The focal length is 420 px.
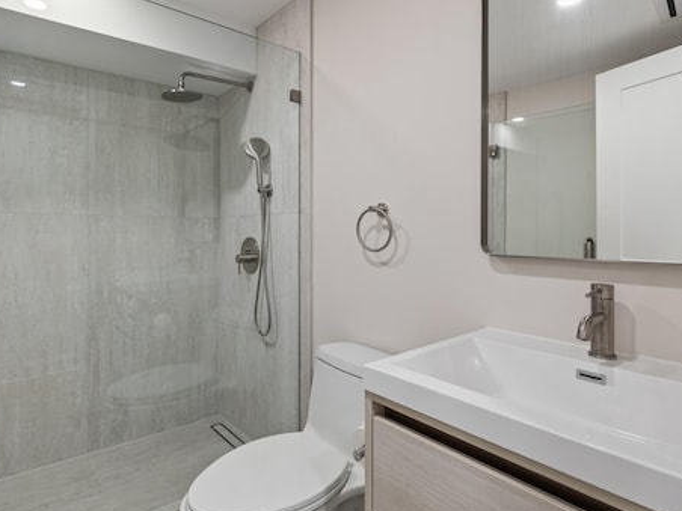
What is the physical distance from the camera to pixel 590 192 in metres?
1.09

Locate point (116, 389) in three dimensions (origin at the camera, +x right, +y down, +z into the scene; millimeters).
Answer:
(-901, 535, 1655)

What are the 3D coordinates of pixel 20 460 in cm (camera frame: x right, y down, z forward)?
(-114, 73, 146)

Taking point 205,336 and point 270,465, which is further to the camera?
point 205,336

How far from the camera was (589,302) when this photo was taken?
43.1 inches

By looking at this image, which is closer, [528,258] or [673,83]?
[673,83]

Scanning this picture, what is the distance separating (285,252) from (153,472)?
1.05m

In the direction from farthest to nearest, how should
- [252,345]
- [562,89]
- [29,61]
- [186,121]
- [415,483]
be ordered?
[252,345] > [186,121] > [29,61] > [562,89] > [415,483]

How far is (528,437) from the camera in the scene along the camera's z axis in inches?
27.1

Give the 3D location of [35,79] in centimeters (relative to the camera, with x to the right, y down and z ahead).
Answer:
(-106, -61, 137)

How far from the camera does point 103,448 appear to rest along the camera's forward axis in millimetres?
1666

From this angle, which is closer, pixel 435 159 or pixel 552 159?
pixel 552 159

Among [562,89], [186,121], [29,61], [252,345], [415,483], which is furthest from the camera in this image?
[252,345]

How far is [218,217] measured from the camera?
1.80 meters

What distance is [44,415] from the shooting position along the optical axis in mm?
1564

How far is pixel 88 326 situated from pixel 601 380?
1.69 metres

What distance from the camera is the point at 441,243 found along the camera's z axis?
1.41m

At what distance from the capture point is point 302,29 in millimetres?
1945

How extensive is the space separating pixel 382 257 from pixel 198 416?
1.08 meters

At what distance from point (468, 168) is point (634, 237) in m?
0.48

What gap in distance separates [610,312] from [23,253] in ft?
6.09

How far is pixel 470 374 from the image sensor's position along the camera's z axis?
45.1 inches

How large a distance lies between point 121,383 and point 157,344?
0.20m
